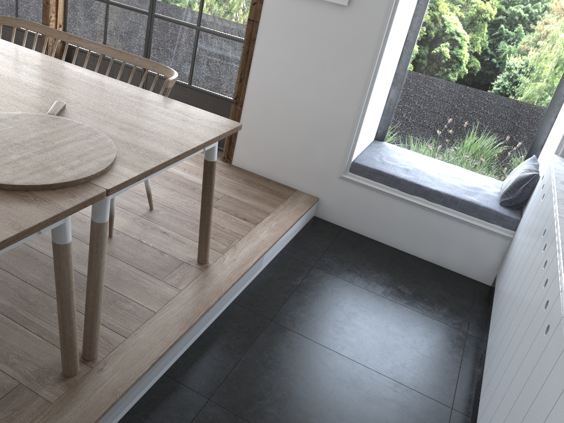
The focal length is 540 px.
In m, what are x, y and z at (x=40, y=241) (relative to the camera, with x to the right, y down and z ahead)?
(-1.17, 0.15, 2.58)

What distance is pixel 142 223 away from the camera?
2.93 meters

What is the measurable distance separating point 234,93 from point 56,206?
233cm

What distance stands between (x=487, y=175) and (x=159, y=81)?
8.05 feet

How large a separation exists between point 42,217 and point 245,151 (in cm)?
244

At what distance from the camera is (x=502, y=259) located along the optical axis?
11.1 ft

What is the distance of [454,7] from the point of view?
3510mm

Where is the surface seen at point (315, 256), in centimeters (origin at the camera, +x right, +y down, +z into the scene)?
(20, 27, 330)

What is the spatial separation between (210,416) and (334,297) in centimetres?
108

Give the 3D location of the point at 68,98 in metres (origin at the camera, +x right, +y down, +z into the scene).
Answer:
(-0.92, -0.49, 2.26)

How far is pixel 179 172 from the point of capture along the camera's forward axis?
358 centimetres

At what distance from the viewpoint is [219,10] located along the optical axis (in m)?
3.65

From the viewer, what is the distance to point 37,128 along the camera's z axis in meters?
1.88

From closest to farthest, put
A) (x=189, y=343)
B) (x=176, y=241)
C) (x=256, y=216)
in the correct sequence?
(x=189, y=343), (x=176, y=241), (x=256, y=216)

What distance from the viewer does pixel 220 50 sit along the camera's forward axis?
148 inches

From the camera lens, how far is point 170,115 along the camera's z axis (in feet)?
7.68

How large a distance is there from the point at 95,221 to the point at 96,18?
2852 millimetres

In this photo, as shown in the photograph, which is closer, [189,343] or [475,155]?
[189,343]

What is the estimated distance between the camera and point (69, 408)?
1823mm

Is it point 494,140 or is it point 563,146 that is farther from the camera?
point 494,140

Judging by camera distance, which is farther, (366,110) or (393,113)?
(393,113)

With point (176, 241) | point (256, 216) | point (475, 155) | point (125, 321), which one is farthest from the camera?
point (475, 155)

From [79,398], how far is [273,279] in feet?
4.37
